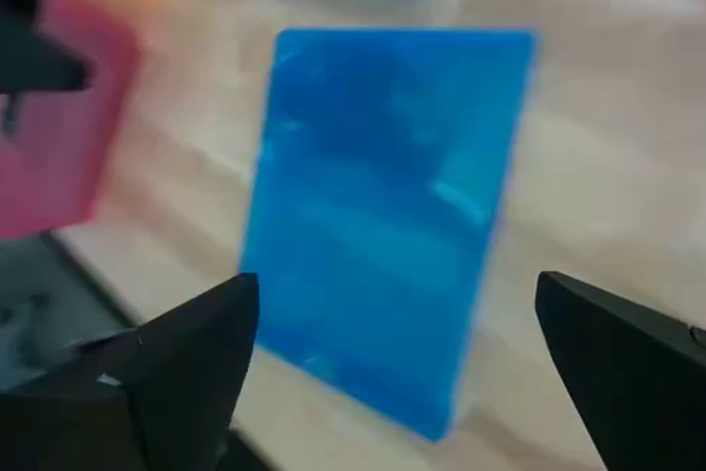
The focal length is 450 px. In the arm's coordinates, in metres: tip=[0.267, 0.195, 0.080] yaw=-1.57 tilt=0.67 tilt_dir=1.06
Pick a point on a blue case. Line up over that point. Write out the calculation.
Blue case: pixel (394, 101)
Where the gripper would land: (517, 257)
Gap right in the picture ~ -0.054 m
Gap up in the picture ~ 0.068 m
Picture right, in the arm's axes = (cos(yaw), sin(yaw)) = (cos(-1.57), sin(-1.57)) = (0.001, -1.000)
Picture up, in the arm's axes = (-sin(yaw), cos(yaw)) = (1.000, 0.001)
Move = gap right * picture right + gap up * picture up = -0.054 * (0.001, -1.000) + 0.068 * (1.000, 0.001) = (0.068, 0.054) m
Target = tip + move = (0.267, 0.195) + (0.068, 0.054) = (0.335, 0.249) m
Distance to move = sqrt(0.068**2 + 0.054**2) = 0.087 m
Lined up before moving (within 0.02 m)? 0.087 >= 0.02, so no
